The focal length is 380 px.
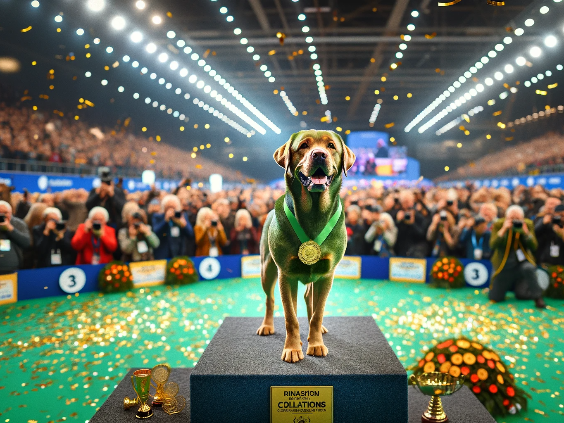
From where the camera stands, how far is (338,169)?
2.03m

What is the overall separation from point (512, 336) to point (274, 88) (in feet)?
42.6

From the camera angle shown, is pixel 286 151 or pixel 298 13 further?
pixel 298 13

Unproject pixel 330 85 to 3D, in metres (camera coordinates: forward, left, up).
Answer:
(15.00, -1.96, 5.01)

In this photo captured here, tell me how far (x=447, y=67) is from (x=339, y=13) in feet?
18.3

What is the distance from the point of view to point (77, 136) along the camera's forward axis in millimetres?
10724

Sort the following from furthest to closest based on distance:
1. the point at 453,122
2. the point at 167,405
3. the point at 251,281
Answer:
the point at 453,122 → the point at 251,281 → the point at 167,405

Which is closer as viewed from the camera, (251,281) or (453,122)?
(251,281)

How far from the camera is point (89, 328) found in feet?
16.6

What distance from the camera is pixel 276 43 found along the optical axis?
1045cm

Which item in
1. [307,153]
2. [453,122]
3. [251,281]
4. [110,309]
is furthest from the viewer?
[453,122]

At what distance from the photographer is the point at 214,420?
2032 mm

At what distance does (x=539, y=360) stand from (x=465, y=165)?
1343 cm

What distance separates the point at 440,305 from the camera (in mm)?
6020

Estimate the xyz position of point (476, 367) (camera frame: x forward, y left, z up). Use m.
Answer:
(2.87, -1.52, -1.22)

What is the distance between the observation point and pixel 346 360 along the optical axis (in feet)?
7.05

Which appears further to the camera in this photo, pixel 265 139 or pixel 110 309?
pixel 265 139

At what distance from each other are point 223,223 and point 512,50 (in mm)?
8983

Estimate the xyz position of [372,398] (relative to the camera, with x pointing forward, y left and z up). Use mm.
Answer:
(1972, -482, -989)

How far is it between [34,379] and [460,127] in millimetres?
16615

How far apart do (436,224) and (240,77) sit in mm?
9307

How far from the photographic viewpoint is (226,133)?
17458 millimetres

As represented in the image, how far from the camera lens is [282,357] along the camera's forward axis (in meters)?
2.16
